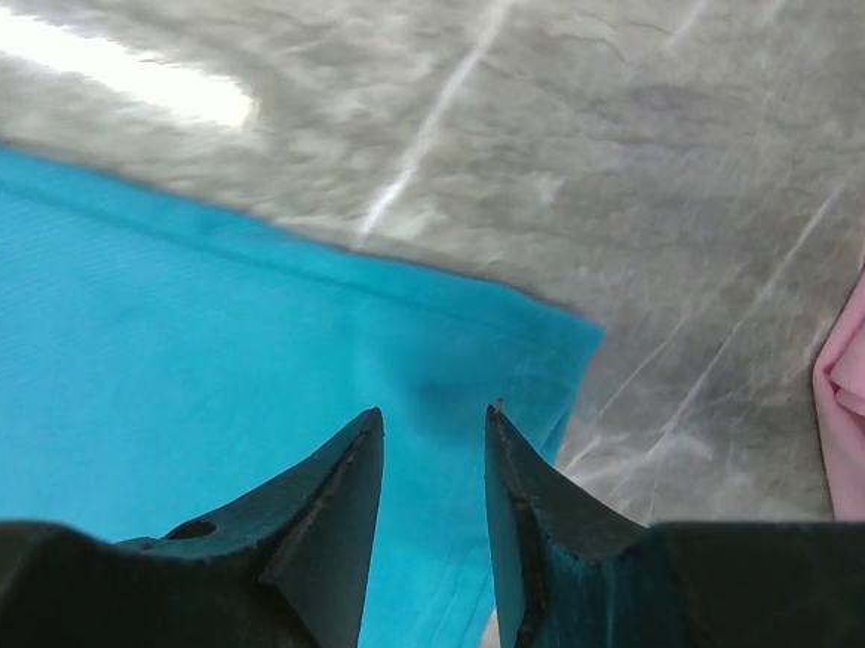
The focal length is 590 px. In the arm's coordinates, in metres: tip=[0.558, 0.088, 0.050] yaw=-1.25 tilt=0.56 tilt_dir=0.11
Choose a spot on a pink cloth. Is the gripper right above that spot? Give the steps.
Pink cloth: at (864, 371)
Spot straight below the gripper: (423, 383)
Offset right in the image ≈ 0.130 m
Offset up in the image ≈ 0.003 m
Image right, in the arm's axes = (cos(yaw), sin(yaw)) = (cos(-1.25), sin(-1.25)) = (0.315, -0.949)
Image up, in the arm's axes = (-sin(yaw), cos(yaw)) = (0.949, 0.315)
Move = offset right × image right + offset up × image up = 0.130 × (0.315, -0.949) + 0.003 × (0.949, 0.315) = (0.044, -0.122) m
Goal = tip + move = (0.558, 0.088) + (0.044, -0.122) = (0.602, -0.034) m
Distance to move = √(0.044² + (-0.122)²) = 0.130 m
Lined up (within 0.02 m)? 0.130 ≥ 0.02, so no
